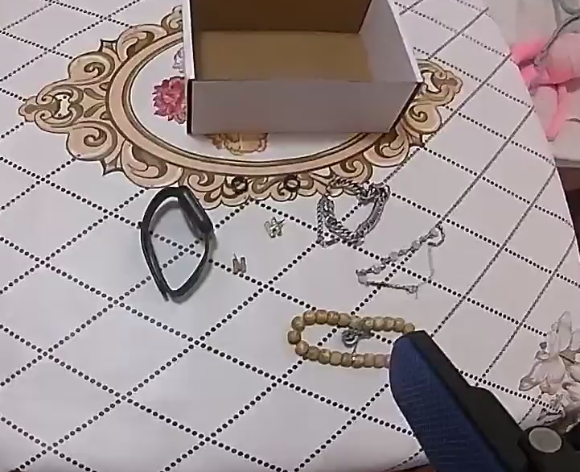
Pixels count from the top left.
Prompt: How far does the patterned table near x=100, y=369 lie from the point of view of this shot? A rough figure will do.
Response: about 312 millimetres

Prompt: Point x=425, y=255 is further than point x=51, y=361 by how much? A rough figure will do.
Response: about 86 millimetres

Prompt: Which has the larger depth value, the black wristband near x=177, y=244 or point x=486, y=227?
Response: point x=486, y=227

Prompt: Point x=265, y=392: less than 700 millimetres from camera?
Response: yes

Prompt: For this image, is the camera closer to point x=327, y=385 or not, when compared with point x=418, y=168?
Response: yes

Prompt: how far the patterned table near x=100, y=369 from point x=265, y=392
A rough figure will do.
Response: about 114 millimetres

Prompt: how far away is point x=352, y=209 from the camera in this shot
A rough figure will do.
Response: about 392 millimetres

